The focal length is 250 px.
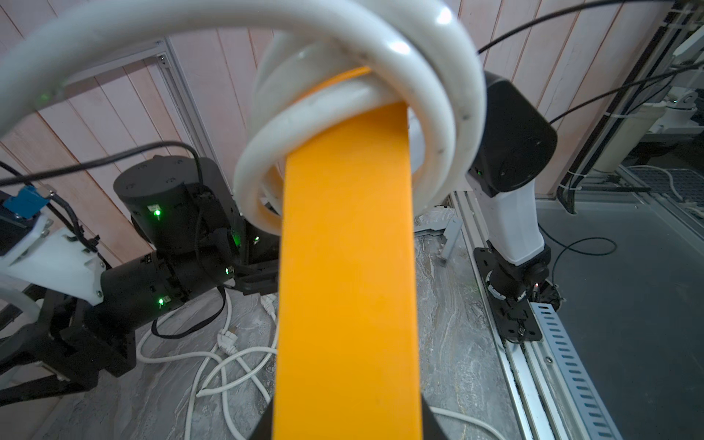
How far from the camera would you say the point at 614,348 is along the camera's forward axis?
0.419m

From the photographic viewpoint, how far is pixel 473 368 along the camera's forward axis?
1.336 feet

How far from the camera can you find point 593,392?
0.377 m

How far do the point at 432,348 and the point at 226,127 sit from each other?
689mm

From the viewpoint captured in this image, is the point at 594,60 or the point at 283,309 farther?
the point at 594,60

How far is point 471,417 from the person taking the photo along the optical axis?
1.189ft

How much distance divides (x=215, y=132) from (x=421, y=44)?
752mm

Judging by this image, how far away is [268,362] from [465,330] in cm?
35.5

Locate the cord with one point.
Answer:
(454, 99)

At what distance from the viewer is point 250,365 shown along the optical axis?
0.425m

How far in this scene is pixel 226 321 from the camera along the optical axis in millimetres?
478

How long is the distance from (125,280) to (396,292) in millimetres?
240

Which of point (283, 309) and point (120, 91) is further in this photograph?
point (120, 91)

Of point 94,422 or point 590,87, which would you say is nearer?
point 94,422

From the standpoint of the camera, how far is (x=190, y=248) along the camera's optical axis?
20.0 cm

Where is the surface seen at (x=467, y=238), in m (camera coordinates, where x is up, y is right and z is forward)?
(-0.031, 0.298, 0.602)

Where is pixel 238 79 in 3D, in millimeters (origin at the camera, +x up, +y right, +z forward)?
(326, -256, 591)

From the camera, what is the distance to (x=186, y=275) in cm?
20.9
